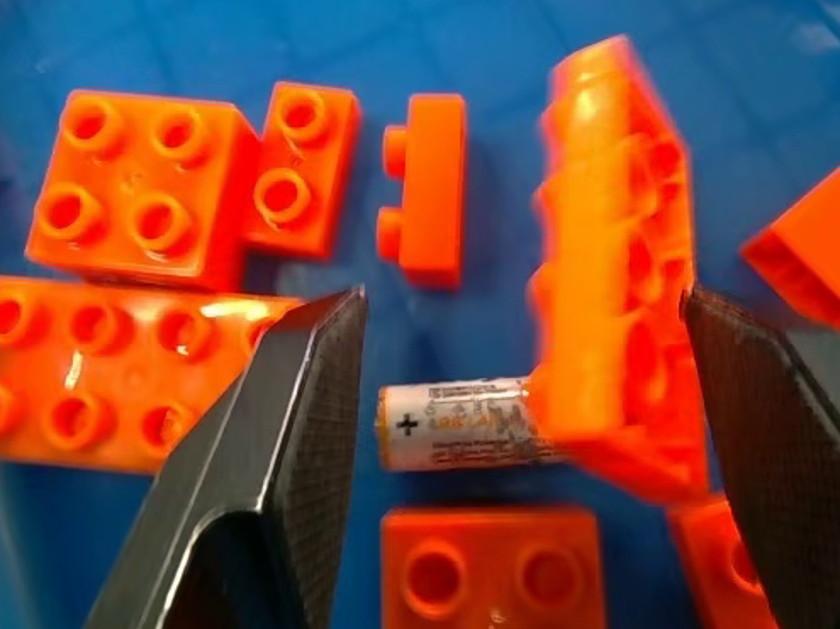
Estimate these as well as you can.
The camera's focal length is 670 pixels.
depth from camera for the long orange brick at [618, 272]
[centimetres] Approx. 8.7 cm.
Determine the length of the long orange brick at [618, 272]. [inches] Approx. 2.6 in.
